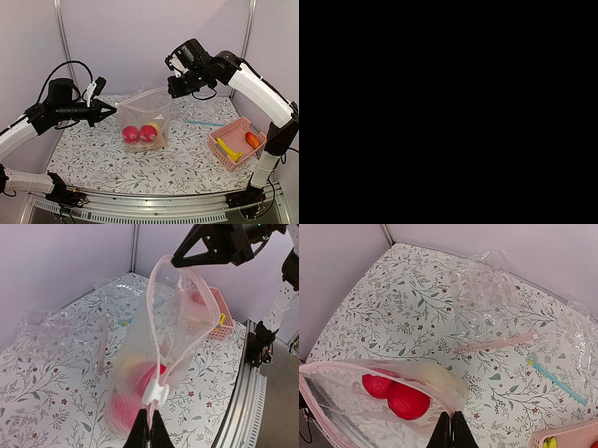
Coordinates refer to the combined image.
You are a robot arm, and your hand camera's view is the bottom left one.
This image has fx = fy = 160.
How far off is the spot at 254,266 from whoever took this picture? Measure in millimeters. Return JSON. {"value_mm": 569}
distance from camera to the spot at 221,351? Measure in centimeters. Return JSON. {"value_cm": 55}
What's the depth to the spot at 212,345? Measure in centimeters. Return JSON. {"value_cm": 56}
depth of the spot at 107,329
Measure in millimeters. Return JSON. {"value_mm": 549}
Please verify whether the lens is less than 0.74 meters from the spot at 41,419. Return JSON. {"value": true}
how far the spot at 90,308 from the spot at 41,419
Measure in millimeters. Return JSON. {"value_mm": 452}
